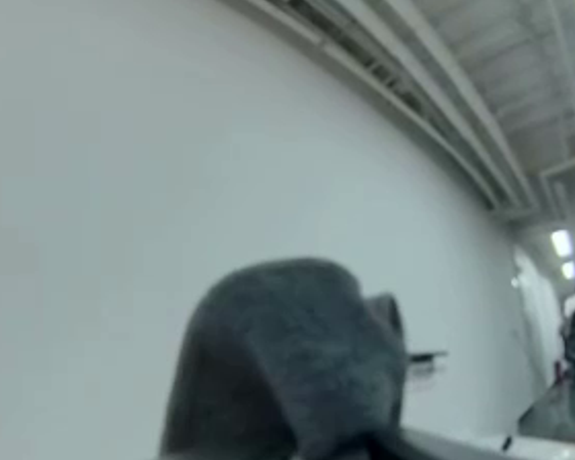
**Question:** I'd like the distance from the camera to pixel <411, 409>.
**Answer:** 1.103 m.

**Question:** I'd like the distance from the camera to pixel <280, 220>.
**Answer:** 1.007 m.

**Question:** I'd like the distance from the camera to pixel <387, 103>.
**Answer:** 1.892 m.

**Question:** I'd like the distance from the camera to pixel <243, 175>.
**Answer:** 0.971 m.

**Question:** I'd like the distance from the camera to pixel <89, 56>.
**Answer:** 0.766 m.

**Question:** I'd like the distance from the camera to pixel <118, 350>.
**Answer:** 0.598 m.

